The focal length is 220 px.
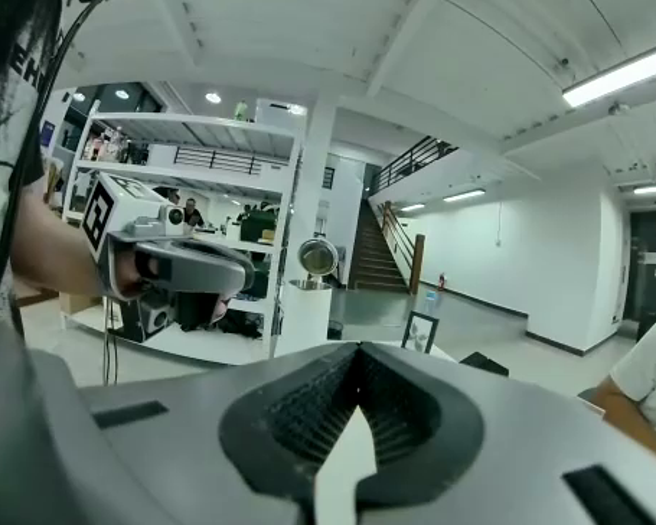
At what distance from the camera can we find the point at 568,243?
2.032m

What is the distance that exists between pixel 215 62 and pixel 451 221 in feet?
18.107

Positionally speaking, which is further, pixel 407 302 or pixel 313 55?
pixel 407 302

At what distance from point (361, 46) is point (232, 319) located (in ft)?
8.998

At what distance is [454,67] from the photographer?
4.233 feet

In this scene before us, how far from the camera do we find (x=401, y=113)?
1.966 meters

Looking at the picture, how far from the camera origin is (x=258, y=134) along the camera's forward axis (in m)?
1.488

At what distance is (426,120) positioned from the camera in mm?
2010

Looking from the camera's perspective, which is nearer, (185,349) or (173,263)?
(173,263)

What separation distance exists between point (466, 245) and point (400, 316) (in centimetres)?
278.5

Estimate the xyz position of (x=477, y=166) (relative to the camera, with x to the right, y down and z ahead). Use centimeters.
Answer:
(255.5, -163.2, 296.1)

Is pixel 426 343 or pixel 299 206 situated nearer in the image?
pixel 426 343

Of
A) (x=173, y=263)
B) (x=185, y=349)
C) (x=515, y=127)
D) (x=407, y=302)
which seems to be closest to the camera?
(x=173, y=263)

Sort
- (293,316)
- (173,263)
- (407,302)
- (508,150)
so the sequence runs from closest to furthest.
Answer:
(173,263) → (293,316) → (508,150) → (407,302)

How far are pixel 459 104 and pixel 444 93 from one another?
10.48 inches

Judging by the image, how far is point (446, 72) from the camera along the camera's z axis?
55.14 inches

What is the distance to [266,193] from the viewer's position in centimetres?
167.6

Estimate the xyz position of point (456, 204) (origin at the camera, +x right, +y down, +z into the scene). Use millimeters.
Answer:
(3176, -1426, 4683)

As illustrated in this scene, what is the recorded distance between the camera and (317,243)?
683 millimetres

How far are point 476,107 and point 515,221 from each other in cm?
245.2

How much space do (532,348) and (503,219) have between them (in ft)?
7.942

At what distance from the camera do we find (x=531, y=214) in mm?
2690

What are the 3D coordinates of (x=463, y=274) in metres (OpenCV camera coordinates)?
(3.064, 0.343, 4.381)
